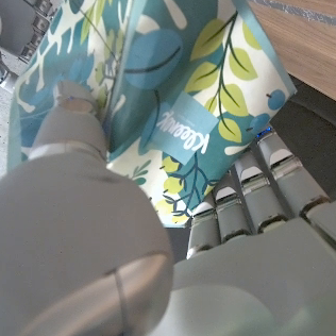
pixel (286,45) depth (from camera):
525 mm
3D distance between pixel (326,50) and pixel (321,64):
63 mm
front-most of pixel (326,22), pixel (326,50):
pixel (326,22)
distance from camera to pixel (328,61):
411 mm
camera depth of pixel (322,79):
490 mm
